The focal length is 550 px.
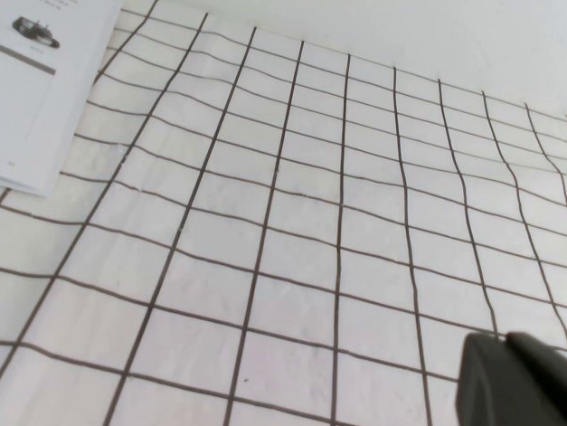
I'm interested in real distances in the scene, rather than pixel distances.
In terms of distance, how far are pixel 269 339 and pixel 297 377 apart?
0.079ft

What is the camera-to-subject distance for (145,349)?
0.260 m

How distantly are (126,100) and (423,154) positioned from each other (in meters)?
0.235

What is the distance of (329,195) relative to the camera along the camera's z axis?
379mm

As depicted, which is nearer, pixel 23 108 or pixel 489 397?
pixel 489 397

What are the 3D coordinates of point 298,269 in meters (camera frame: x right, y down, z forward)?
(0.009, 0.034, 0.322)

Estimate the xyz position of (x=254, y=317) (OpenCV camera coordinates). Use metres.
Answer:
(-0.015, 0.055, 0.290)

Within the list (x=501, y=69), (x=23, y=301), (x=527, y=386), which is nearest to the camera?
(x=527, y=386)

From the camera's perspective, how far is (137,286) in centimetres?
28.4

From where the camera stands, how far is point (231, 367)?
0.872 feet

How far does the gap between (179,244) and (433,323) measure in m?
0.155

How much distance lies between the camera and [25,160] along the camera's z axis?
318 mm

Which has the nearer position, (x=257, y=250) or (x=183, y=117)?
(x=257, y=250)

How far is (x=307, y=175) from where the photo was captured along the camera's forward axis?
0.388 m

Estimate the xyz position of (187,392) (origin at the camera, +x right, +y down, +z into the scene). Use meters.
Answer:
(-0.044, 0.082, 0.251)

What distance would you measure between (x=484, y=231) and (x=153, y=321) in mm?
246

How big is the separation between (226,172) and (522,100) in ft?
1.157

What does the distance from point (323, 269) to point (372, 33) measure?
29.1 centimetres

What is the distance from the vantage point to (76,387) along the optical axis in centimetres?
23.9

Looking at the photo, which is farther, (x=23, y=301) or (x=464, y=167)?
(x=464, y=167)

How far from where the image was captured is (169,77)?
0.430m

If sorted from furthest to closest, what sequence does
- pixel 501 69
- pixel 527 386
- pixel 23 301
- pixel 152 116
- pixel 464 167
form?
pixel 501 69
pixel 464 167
pixel 152 116
pixel 23 301
pixel 527 386

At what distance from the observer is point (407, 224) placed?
1.241 feet
